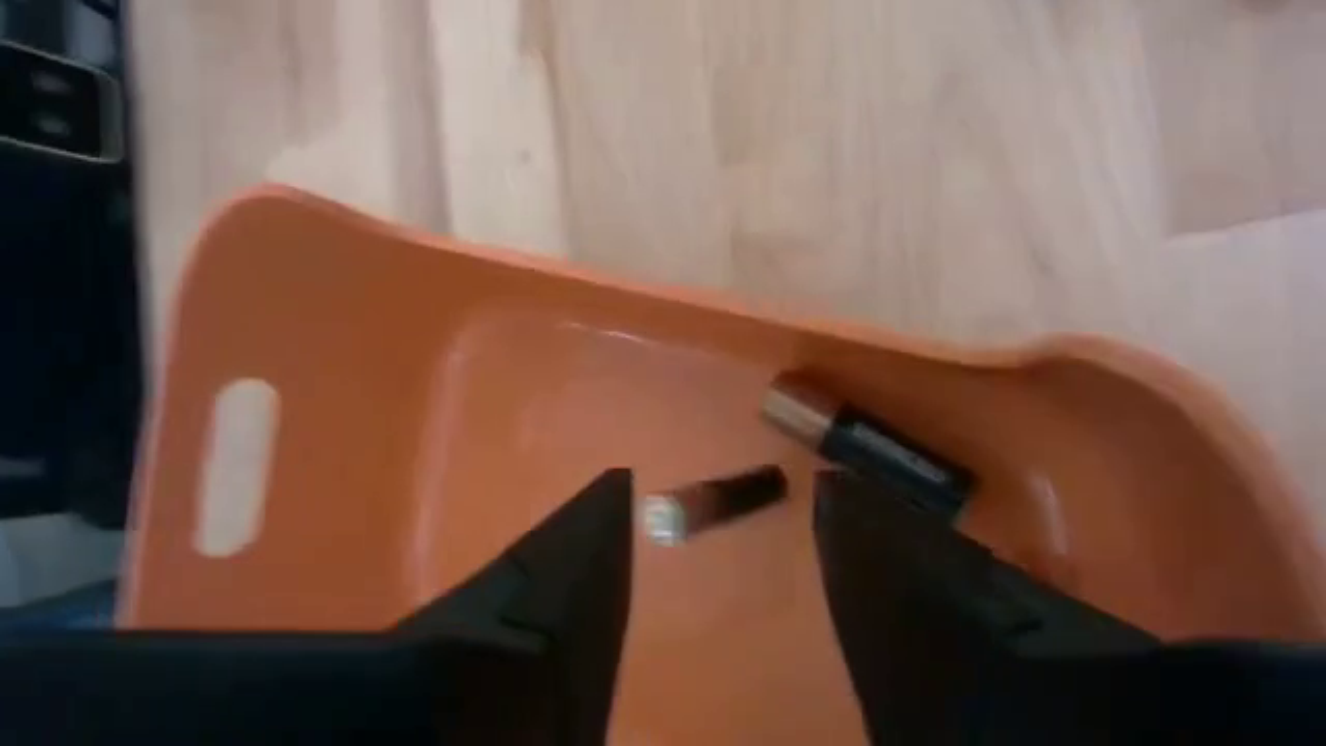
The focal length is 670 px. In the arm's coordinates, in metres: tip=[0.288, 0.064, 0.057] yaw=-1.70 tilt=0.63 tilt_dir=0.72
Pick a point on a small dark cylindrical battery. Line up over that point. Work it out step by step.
Small dark cylindrical battery: at (850, 436)
Spot straight below the gripper: (830, 463)
Error right in the image ≈ 0.008 m
Error up in the image ≈ 0.007 m
Image right, in the arm's axes = (cos(yaw), sin(yaw)) = (cos(-1.70), sin(-1.70)) = (-0.129, -0.992)
Image up, in the arm's axes = (-sin(yaw), cos(yaw)) = (0.992, -0.129)
Move = error right × image right + error up × image up = 0.008 × (-0.129, -0.992) + 0.007 × (0.992, -0.129) = (0.006, -0.009) m
Target = tip + move = (0.288, 0.064) + (0.006, -0.009) = (0.294, 0.055) m
Distance to move = √(0.006² + (-0.009)²) = 0.011 m
Lined up already (within 0.02 m)? 0.011 < 0.02, so yes
